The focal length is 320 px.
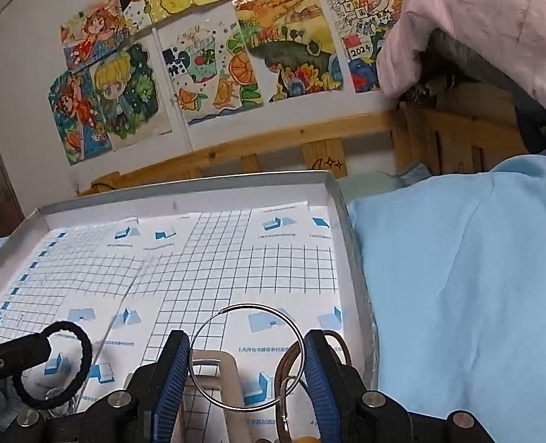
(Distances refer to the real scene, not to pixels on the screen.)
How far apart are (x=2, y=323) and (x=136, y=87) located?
3.183 feet

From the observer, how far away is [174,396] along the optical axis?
83 millimetres

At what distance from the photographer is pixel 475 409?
9.5 centimetres

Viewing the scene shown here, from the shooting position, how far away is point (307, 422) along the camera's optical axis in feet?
0.384

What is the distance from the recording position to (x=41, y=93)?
994 millimetres

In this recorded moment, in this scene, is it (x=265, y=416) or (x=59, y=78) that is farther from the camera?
(x=59, y=78)

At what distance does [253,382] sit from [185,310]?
0.248ft

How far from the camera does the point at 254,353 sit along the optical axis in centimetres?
16.6

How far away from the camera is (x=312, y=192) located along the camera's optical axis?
0.931 ft

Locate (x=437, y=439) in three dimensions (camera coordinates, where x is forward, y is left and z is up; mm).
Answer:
(60, -45, -54)

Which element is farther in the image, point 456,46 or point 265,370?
point 456,46

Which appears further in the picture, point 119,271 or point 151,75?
point 151,75

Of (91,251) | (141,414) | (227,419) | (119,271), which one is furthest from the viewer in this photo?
(91,251)

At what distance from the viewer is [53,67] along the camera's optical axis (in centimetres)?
94.7

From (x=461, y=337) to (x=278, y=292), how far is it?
0.116 metres

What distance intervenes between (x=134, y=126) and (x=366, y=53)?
2.641 feet

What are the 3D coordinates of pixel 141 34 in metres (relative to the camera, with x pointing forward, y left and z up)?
(0.884, 0.423, 0.655)

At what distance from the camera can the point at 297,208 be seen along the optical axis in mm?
282

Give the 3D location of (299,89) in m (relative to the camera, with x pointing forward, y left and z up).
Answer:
(0.913, -0.085, 0.403)

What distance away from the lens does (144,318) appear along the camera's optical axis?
0.197 metres

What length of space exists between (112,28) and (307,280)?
1.154 meters

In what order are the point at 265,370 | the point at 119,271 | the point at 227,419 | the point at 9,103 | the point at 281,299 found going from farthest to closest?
the point at 9,103 > the point at 119,271 > the point at 281,299 > the point at 265,370 > the point at 227,419

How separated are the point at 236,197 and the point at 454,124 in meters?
0.558
